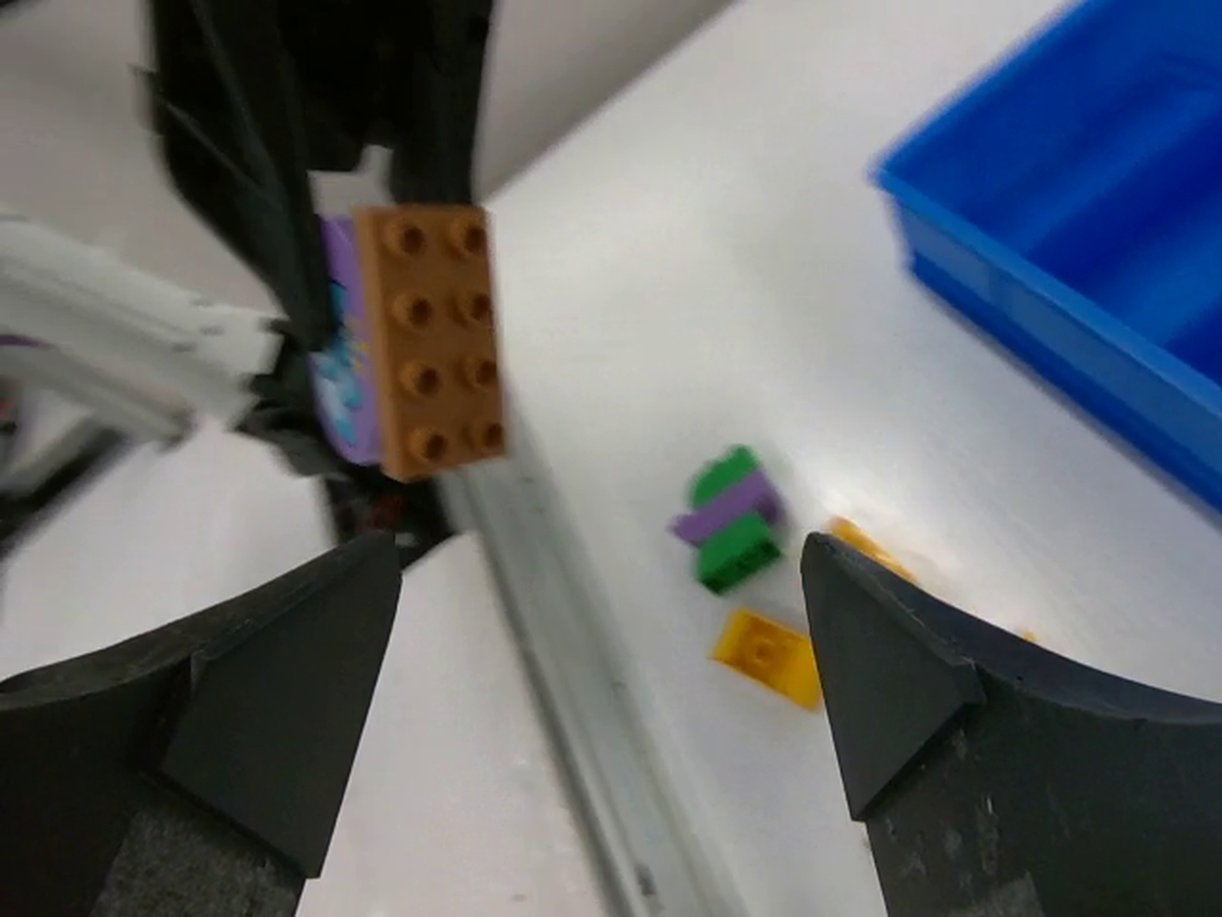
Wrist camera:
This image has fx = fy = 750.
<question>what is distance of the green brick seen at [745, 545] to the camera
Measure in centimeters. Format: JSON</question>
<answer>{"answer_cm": 40.3}</answer>
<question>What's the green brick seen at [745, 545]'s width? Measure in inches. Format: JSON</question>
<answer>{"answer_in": 1.8}</answer>
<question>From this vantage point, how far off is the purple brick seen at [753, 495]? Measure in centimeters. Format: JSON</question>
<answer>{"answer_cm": 41.5}</answer>
